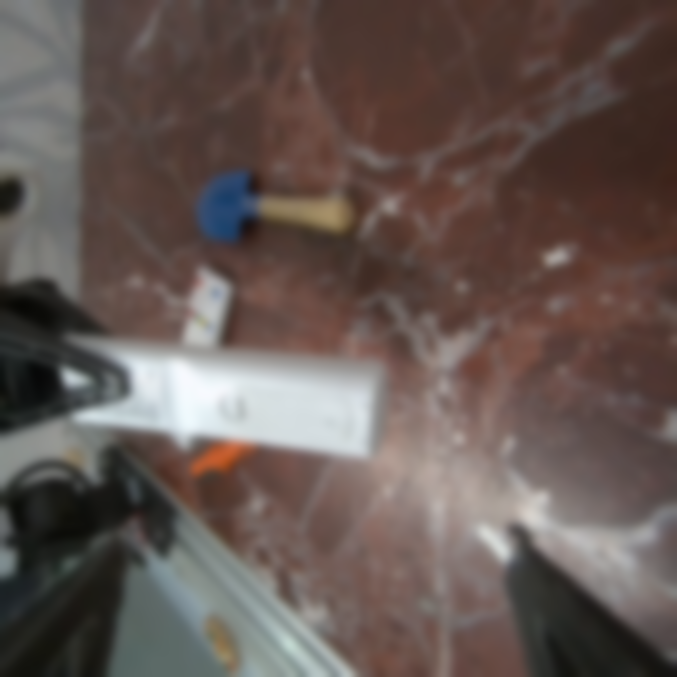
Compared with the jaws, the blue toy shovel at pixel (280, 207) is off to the left.
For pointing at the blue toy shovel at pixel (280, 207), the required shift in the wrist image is up.
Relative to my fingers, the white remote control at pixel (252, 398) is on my left.
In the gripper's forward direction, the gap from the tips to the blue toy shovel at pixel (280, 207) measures 9.9 in.
